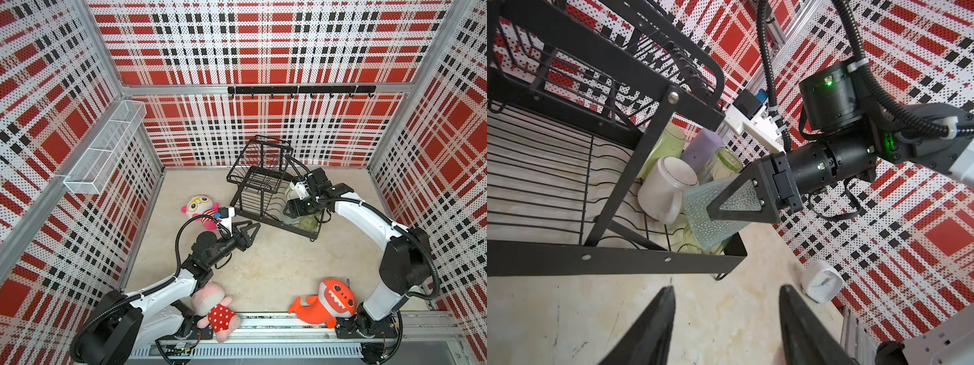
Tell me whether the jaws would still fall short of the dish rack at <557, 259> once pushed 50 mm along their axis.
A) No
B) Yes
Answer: B
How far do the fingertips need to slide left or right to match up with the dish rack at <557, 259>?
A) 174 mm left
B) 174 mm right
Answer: A
